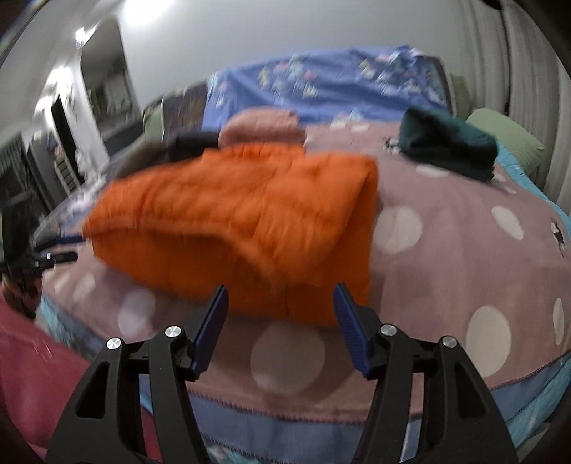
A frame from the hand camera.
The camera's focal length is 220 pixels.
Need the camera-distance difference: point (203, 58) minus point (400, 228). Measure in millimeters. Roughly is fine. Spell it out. nine hundred three millimetres
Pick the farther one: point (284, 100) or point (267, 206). point (284, 100)
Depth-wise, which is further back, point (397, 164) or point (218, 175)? point (397, 164)
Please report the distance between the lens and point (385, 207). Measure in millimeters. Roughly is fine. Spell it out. two hundred eighty-four millimetres
